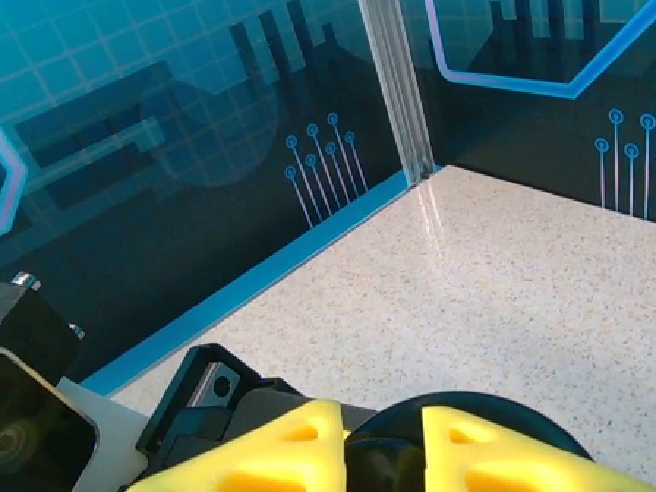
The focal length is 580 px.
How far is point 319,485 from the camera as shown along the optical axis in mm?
68

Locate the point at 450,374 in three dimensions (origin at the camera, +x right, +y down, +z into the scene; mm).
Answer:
(118, 123, 549)

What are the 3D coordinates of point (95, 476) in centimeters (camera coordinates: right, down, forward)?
(-5.7, 5.6, 14.7)

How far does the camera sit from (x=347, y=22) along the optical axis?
0.790 meters

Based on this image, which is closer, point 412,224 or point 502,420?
point 502,420

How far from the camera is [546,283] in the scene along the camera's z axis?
60.8cm

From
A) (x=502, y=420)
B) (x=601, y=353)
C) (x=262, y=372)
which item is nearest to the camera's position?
(x=502, y=420)

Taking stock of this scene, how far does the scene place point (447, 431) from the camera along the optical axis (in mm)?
80

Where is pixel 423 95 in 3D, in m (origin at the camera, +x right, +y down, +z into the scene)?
(0.146, -0.228, 0.854)

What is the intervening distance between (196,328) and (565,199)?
19.74 inches

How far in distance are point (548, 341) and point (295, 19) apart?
0.508 meters

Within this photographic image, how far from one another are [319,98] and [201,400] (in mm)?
687

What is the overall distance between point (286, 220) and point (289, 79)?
19.8cm

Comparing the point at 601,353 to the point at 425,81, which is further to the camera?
the point at 425,81

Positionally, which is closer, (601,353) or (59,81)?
(601,353)

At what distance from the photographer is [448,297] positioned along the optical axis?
25.06 inches

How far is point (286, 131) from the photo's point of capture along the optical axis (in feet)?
2.592

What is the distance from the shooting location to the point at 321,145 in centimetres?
83.0

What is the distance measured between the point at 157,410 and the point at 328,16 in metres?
0.706

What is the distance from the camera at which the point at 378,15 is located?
0.792 meters

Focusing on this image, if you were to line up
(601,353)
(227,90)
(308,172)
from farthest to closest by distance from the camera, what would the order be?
(308,172), (227,90), (601,353)

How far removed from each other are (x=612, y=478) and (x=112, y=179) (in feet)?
2.246

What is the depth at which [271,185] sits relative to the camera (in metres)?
0.805
